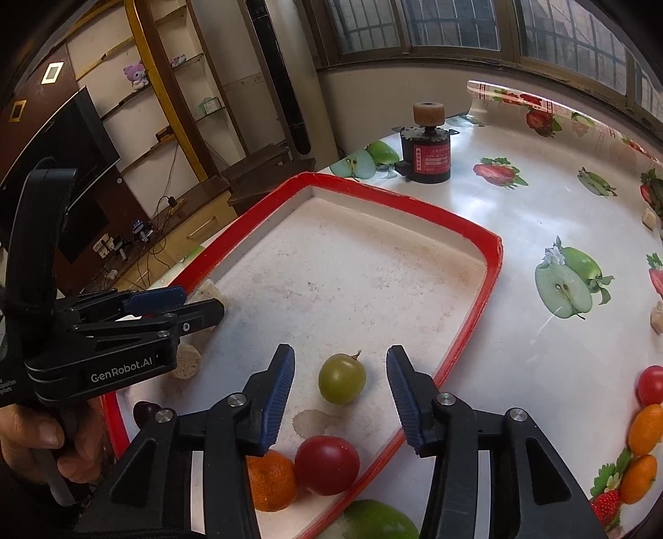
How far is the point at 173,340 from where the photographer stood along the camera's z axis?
0.12m

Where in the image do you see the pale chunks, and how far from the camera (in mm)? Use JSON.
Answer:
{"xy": [209, 292], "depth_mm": 175}

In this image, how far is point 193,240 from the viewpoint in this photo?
1467 millimetres

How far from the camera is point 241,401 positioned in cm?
7.5

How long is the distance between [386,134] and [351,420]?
1818 mm

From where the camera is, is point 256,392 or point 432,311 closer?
point 256,392

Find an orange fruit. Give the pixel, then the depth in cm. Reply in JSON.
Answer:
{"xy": [272, 481], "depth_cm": 9.0}

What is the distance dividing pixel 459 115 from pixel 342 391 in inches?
20.64

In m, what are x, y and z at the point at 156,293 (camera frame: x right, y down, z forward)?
(-0.146, 0.006, 0.167)

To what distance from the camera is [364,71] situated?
122.2 cm

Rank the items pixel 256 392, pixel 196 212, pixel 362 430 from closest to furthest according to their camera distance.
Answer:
pixel 256 392 → pixel 362 430 → pixel 196 212

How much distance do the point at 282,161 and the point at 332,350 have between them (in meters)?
1.42

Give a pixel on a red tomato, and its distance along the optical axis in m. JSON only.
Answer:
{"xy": [326, 465], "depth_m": 0.095}

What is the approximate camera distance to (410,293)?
17.1cm

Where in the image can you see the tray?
(489, 265)

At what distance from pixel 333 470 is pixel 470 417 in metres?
0.07

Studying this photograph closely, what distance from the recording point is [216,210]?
4.915 feet

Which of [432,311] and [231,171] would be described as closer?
[432,311]

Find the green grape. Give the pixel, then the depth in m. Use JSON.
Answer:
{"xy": [342, 378], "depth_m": 0.127}

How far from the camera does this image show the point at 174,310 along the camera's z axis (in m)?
0.13

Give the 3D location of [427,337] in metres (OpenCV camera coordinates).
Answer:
(0.056, 0.032, 0.151)

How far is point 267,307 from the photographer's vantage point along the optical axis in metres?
0.19
